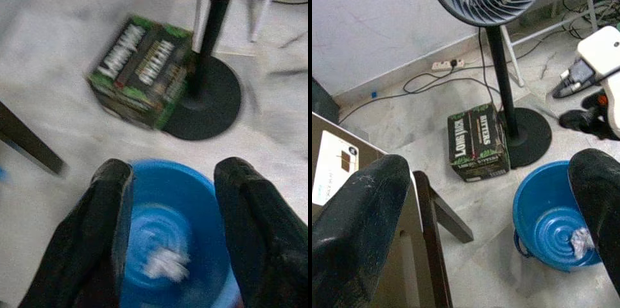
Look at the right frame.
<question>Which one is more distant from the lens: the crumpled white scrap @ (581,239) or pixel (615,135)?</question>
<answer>The crumpled white scrap @ (581,239)</answer>
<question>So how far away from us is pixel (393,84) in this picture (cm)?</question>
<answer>142.2 centimeters</answer>
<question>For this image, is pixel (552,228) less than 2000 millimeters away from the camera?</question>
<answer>Yes</answer>
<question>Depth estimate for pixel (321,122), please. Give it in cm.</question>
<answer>31.1 centimeters</answer>
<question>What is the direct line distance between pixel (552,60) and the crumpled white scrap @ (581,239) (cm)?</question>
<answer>84.6 centimeters</answer>
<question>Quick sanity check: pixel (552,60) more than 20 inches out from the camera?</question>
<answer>Yes</answer>
